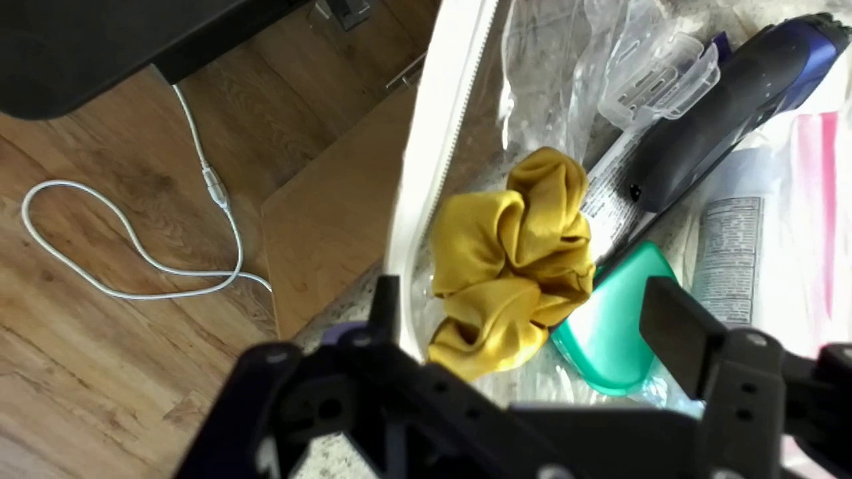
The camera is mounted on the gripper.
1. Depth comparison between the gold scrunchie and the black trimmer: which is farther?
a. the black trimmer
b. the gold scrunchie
a
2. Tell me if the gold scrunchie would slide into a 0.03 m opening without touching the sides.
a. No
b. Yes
a
